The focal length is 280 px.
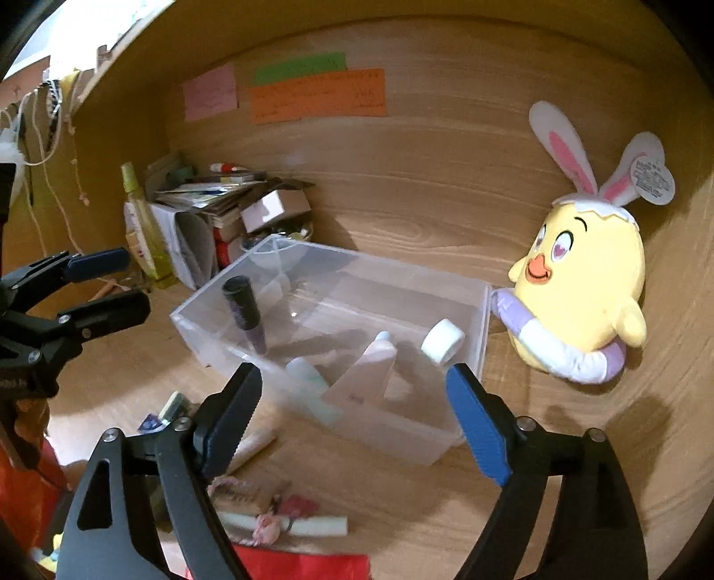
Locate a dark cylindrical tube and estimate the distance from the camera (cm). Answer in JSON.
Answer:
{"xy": [246, 312], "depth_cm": 23.1}

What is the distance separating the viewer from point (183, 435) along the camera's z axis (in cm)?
6.2

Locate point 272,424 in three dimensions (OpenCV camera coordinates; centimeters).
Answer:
(-7.1, 11.4, 21.9)

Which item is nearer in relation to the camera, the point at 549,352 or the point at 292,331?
the point at 549,352

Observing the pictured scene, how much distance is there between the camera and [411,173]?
1.027 feet

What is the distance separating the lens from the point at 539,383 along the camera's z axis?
227 millimetres

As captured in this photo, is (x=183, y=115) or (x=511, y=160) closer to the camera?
(x=511, y=160)

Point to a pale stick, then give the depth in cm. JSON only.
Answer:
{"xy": [303, 527], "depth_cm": 13.9}

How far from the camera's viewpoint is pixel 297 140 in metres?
0.343

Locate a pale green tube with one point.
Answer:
(313,379)

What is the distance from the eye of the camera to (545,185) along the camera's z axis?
24.4cm

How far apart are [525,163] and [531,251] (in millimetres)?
106

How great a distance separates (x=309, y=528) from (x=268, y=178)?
44.8cm

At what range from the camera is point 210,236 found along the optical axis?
14.18 inches

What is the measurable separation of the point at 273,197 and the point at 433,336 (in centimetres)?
25.7

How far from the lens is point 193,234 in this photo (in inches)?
13.13

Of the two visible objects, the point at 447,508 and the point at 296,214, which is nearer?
the point at 447,508

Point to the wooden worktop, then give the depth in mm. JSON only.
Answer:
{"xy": [402, 491], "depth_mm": 169}

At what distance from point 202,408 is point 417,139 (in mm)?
330

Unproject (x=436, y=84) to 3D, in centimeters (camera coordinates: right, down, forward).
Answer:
(9.4, -23.7, 23.1)

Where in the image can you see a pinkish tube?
(370, 375)

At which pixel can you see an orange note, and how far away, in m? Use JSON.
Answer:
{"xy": [319, 95], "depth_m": 0.288}

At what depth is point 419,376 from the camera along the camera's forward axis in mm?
252
